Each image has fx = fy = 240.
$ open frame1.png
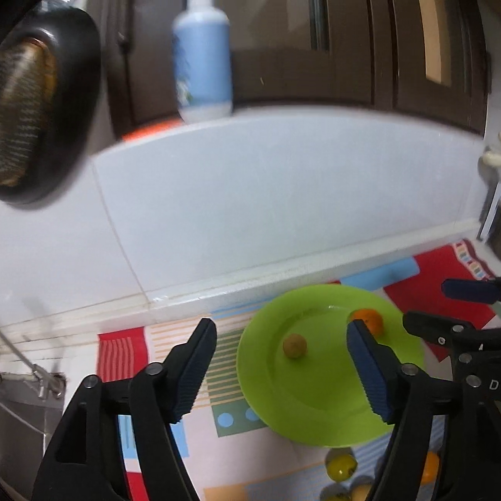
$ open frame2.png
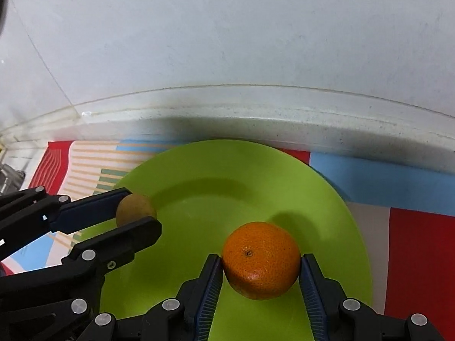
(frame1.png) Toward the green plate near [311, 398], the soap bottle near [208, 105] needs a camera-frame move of 103 mm right, 298 mm down and 34 mm forward.
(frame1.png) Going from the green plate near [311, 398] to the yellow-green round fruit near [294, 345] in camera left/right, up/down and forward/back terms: 17 mm left, 52 mm up and 32 mm forward.
